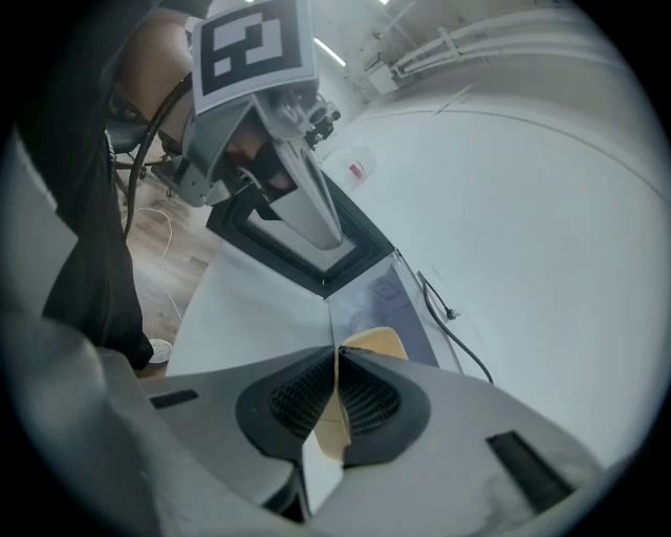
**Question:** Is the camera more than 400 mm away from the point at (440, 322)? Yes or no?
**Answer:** No

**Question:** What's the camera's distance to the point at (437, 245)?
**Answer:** The camera is 618 mm from the point at (437, 245).

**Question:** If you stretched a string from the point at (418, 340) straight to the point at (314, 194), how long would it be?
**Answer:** Somewhere around 546 mm.

